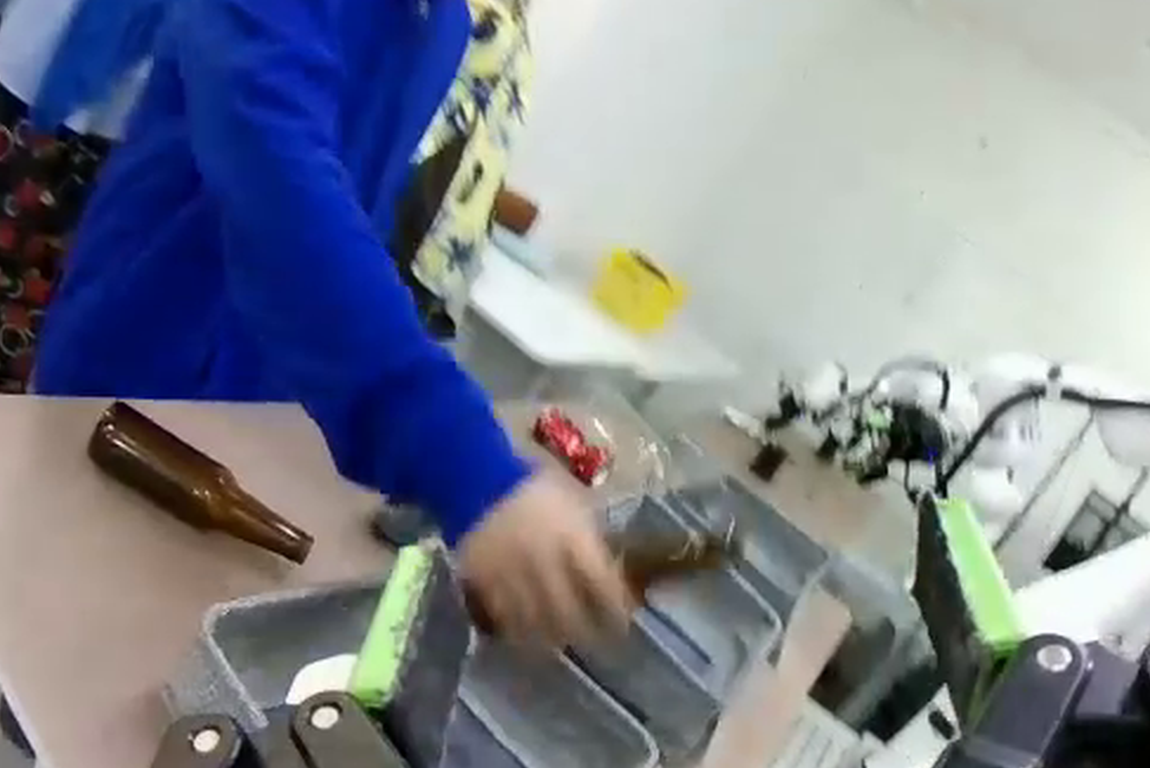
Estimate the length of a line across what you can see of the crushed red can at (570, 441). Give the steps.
Actual size ≈ 12.8 cm
Opposite edges: (540, 413), (605, 475)
Size in the image = √((605 - 540)² + (475 - 413)²) = 90 px
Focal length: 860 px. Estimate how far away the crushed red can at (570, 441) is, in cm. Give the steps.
Depth = focal length × actual size / size in the image = 860 × 12.8 / 90 = 122.3 cm
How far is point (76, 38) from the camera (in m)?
1.00
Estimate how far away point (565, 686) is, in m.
0.61
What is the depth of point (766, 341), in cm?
363.2
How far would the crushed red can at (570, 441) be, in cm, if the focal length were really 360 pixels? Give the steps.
Depth = focal length × actual size / size in the image = 360 × 12.8 / 90 = 51.2 cm
